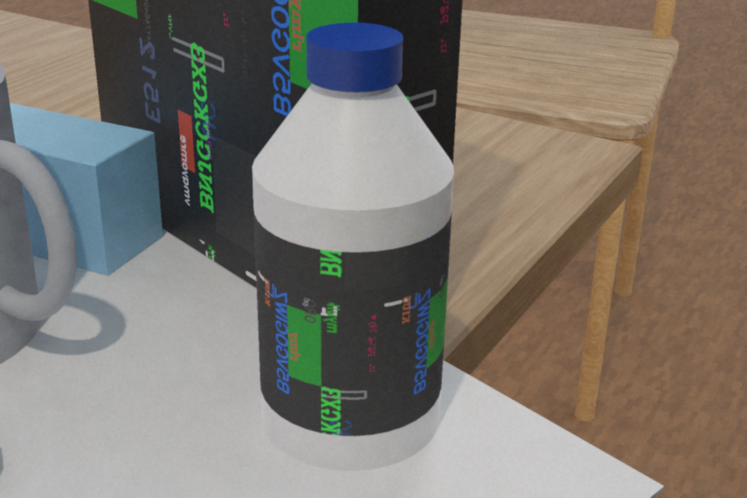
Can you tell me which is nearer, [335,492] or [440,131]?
[335,492]

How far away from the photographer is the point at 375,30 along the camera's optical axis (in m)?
0.336

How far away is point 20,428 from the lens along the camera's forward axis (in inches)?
15.20

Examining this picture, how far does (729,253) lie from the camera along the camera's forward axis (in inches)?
78.62

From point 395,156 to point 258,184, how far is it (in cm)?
4.5

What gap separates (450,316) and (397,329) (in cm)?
12.1

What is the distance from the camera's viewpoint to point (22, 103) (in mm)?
686

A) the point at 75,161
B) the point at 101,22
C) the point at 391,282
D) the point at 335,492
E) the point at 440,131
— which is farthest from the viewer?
the point at 101,22

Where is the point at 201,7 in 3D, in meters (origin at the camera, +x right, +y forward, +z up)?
(-0.071, 0.441, 0.100)

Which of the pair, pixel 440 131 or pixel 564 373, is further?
pixel 564 373

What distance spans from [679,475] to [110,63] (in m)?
1.131

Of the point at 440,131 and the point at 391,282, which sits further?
the point at 440,131

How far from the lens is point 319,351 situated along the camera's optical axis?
34.7 cm

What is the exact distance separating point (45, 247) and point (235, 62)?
5.34 inches

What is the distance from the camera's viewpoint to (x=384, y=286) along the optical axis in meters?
0.336

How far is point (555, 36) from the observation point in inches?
64.08

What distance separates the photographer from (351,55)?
0.318 m

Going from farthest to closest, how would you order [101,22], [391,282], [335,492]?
[101,22] > [335,492] > [391,282]

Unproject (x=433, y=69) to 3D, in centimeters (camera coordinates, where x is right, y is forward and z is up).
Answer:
(2.3, 40.6, 6.8)

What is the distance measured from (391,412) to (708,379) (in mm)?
1374

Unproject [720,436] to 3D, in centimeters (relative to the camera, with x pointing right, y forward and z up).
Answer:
(49.0, 150.6, -26.5)

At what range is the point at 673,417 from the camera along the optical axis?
1543mm

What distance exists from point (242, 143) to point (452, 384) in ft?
0.440
